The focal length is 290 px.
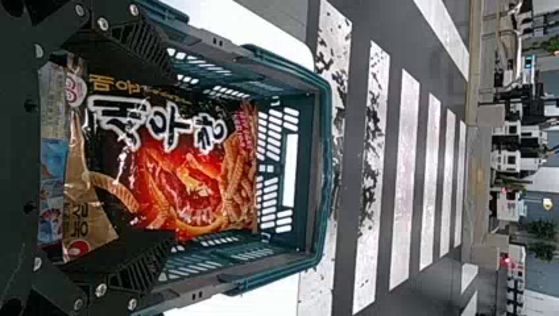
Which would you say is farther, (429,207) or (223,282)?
(429,207)

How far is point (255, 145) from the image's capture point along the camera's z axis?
1.194ft

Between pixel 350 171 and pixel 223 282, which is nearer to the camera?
pixel 223 282

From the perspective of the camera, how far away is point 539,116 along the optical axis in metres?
7.49

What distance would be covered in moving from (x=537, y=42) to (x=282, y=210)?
14152 millimetres

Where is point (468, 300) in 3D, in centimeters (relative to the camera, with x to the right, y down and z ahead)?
(405.8, 310.3, 607.6)

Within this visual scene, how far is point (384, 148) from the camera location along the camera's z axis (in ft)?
8.64

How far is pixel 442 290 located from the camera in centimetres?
436.3

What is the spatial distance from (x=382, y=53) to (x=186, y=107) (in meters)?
2.65

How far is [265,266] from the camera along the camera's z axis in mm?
262

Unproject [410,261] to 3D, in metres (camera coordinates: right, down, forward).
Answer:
(1.502, 1.203, 3.258)

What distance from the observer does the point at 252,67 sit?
26.4 cm

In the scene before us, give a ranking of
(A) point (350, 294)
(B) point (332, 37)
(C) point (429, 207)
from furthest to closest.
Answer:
(C) point (429, 207) → (A) point (350, 294) → (B) point (332, 37)

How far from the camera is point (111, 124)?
227 millimetres

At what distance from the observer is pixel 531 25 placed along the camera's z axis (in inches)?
400.36

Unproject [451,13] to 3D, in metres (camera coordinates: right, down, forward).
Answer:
(2.606, -2.173, 4.292)

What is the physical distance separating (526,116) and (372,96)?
306.90 inches

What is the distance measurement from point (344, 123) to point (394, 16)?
56.37 inches

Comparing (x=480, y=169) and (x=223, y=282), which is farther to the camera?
(x=480, y=169)

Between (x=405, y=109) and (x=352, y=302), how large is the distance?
1.96 m

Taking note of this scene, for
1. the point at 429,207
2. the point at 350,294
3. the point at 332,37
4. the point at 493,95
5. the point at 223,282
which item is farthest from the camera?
the point at 493,95

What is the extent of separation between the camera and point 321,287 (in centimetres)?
193.4

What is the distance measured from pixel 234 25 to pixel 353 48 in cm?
198.0
